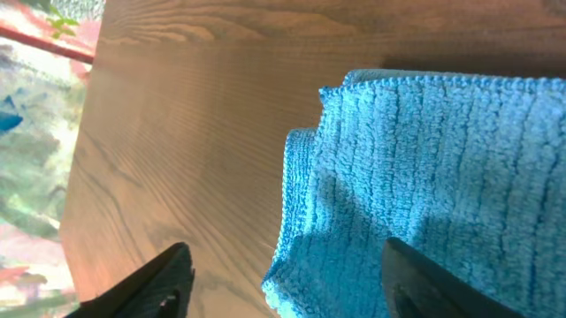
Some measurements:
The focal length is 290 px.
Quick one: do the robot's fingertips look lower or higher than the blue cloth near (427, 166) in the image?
In the image, the robot's fingertips appear lower than the blue cloth near (427, 166).
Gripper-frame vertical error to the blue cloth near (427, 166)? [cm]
Go 2.4 centimetres up.
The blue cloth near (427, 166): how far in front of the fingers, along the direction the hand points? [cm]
Around 2.4 centimetres to go.
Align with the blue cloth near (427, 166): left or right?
Easy: right.
